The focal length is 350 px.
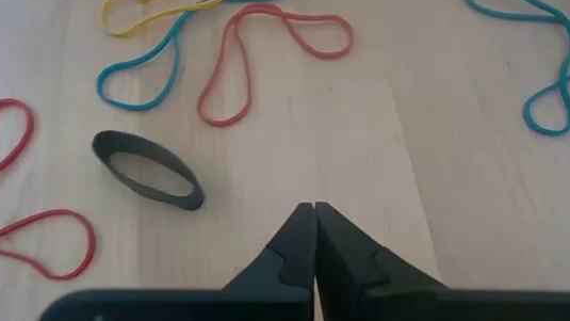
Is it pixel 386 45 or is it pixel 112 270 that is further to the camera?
pixel 386 45

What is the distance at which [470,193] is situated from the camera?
0.573ft

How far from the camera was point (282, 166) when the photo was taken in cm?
18.0

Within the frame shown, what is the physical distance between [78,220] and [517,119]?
23.7 cm

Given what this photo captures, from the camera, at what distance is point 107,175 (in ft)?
0.58

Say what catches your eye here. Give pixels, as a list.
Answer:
- black band (146, 171)

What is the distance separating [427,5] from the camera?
8.73 inches

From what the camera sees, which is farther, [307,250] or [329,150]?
[329,150]

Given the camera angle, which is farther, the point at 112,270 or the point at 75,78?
the point at 75,78

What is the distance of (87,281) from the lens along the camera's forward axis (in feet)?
0.52

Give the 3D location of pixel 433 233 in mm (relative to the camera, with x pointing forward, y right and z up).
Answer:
(167, 72, -35)

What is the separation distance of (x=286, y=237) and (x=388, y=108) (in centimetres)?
13.5

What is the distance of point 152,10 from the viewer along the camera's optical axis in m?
0.22

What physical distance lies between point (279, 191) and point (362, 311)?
0.376 feet

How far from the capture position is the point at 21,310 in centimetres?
15.2

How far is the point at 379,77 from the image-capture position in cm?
20.1

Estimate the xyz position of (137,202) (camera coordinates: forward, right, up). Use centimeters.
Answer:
(17.2, -7.4, -2.1)

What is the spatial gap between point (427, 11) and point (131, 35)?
0.18 m
